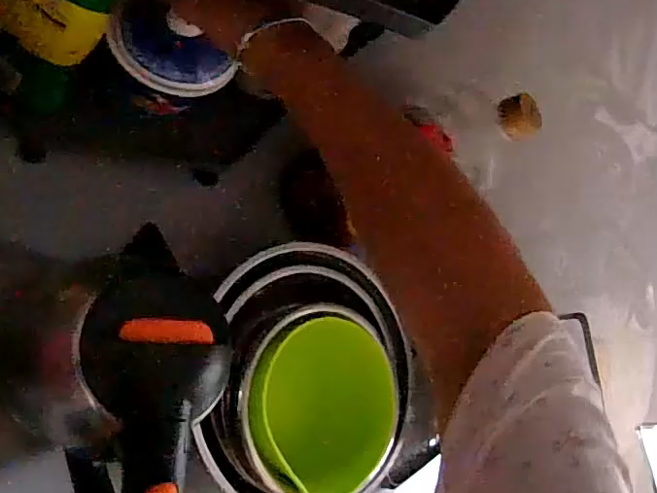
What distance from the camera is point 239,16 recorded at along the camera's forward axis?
0.38m

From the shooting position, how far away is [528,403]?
25.1 cm

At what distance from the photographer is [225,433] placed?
497mm

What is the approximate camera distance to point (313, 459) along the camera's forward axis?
56.5 centimetres
